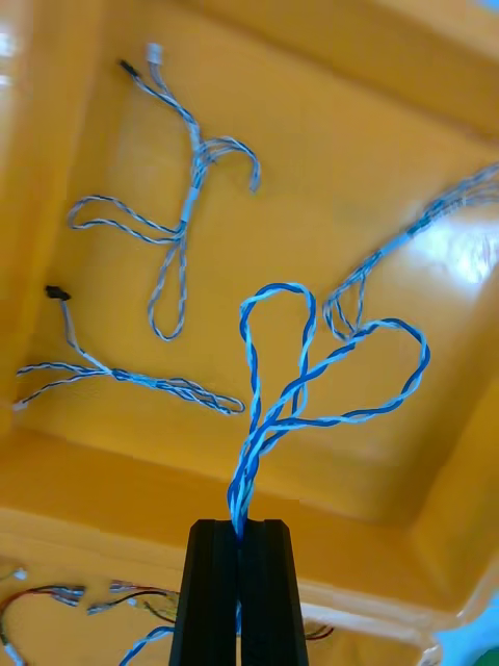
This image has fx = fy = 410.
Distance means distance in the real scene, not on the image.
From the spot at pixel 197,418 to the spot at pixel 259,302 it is 8.9 centimeters.
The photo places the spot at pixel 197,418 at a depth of 27.6 centimeters.
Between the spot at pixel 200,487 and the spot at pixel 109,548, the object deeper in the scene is the spot at pixel 200,487.
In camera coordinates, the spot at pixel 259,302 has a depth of 25.6 centimeters.
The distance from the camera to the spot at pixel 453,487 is 29.4 centimeters.
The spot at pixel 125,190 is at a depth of 23.2 centimeters.
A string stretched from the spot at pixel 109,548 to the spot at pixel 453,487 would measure 23.7 centimeters.
